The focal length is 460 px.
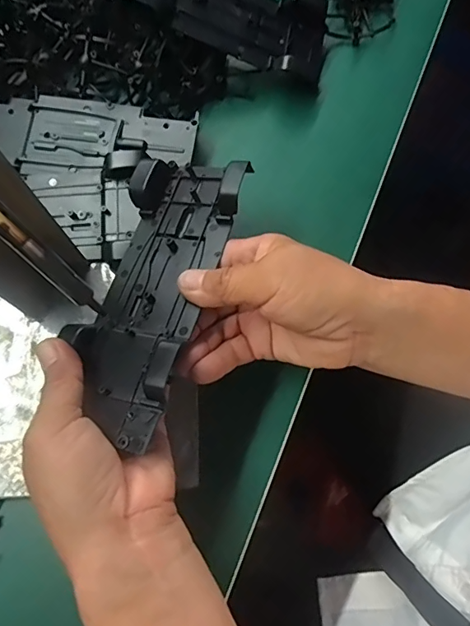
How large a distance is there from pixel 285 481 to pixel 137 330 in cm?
39.9

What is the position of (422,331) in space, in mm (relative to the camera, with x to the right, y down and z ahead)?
(104, 10, 254)

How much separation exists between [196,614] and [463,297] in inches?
8.50

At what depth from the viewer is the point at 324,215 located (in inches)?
14.52

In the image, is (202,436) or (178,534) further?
(202,436)

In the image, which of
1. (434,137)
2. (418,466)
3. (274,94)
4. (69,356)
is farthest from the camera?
(434,137)

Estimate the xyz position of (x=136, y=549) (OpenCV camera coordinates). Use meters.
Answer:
(-0.045, 0.108, 0.213)

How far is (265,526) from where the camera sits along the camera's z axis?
0.591m

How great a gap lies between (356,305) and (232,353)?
0.080 metres

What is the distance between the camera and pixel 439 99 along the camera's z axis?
924mm

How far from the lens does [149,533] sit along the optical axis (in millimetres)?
218

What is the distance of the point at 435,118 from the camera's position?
955 mm

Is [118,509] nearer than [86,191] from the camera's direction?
Yes

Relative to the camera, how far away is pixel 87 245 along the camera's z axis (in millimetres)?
339

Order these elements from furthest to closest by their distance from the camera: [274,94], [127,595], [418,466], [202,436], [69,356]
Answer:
1. [418,466]
2. [274,94]
3. [202,436]
4. [69,356]
5. [127,595]

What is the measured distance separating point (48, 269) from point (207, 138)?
0.207 meters

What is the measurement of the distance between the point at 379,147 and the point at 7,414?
34.3 centimetres

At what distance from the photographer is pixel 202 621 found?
21.8 centimetres

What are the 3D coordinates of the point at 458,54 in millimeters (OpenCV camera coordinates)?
(413, -478, 843)

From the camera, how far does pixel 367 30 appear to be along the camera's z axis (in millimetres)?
411

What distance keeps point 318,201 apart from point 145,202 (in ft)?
0.468

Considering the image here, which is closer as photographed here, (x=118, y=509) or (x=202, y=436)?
(x=118, y=509)

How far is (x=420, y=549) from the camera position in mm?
421
